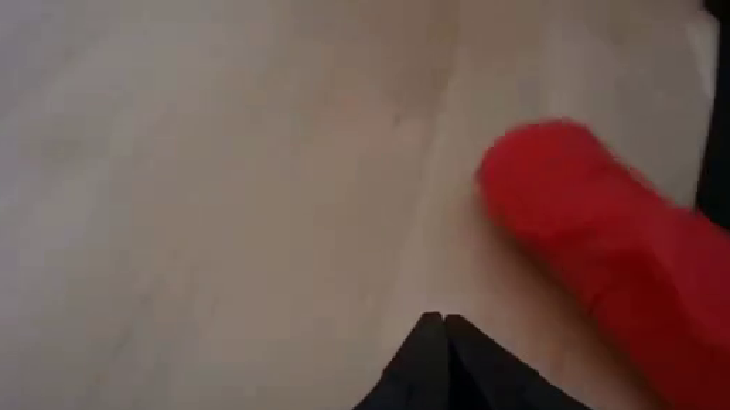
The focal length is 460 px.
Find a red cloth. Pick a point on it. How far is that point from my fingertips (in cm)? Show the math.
Where the fingertips would meet: at (448, 338), depth ≈ 11.0 cm
Red cloth: at (729, 341), depth ≈ 10.5 cm
Forward = object depth − fingertip depth = 10.5 − 11.0 = -0.5 cm
Right of the fingertips ≈ 6.5 cm
Down from the fingertips ≈ 0.0 cm
Distance = √(forward² + right² + down²) = √((-0.5)² + 6.5² + 0.0²) = 6.5 cm
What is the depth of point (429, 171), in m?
0.166
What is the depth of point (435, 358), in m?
0.080
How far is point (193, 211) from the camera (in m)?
0.137
